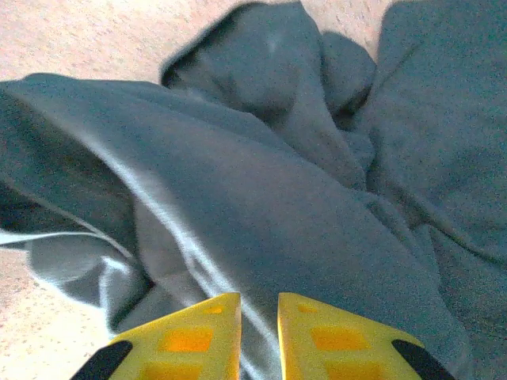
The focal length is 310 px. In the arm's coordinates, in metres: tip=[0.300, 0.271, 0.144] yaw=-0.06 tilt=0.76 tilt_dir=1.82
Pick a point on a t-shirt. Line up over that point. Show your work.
T-shirt: at (300, 197)
Where the gripper would land: (262, 307)
Error right in the image ≈ 0.012 m
Error up in the image ≈ 0.037 m
Image right, in the arm's axes = (cos(yaw), sin(yaw)) = (cos(-0.06), sin(-0.06)) = (0.998, -0.060)
Image up, in the arm's axes = (-sin(yaw), cos(yaw)) = (0.060, 0.998)
Move = error right * image right + error up * image up = 0.012 * (0.998, -0.060) + 0.037 * (0.060, 0.998) = (0.014, 0.036) m
New position = tip + move = (0.300, 0.271) + (0.014, 0.036) = (0.314, 0.307) m
Length of the move = sqrt(0.014^2 + 0.036^2) = 0.039 m
Lined up before moving (within 0.02 m)? 0.039 >= 0.02, so no
